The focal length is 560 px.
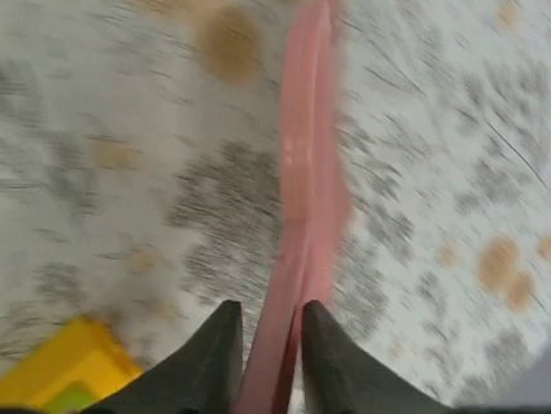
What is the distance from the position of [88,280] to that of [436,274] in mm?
210

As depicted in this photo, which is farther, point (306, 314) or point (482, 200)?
point (482, 200)

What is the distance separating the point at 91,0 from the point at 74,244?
92 mm

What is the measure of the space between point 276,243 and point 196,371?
0.597 feet

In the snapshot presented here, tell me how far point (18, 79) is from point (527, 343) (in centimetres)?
38.5

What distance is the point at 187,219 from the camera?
9.70 inches

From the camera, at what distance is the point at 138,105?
22.4cm

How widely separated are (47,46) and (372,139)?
0.525 feet

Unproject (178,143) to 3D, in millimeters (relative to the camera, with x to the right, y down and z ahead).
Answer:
(-41, -26, 236)

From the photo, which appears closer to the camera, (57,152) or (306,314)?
(306,314)

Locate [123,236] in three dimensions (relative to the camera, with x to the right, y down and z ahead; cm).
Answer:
(-6.3, 1.3, 23.3)

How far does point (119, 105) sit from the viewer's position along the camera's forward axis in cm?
22.1

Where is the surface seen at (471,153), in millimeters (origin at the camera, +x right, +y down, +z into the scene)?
(115, -31, 333)

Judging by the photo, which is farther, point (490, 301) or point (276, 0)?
point (490, 301)

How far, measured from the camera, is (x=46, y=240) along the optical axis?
0.711 ft

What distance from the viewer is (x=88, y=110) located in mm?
215

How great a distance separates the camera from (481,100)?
0.33m

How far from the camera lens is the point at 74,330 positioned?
0.731 ft

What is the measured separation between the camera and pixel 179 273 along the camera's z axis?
0.822 ft

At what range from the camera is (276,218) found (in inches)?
10.68

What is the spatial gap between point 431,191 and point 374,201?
0.04m

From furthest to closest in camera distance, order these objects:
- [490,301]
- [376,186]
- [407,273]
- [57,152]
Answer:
1. [490,301]
2. [407,273]
3. [376,186]
4. [57,152]

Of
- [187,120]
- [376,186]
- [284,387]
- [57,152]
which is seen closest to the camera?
[284,387]
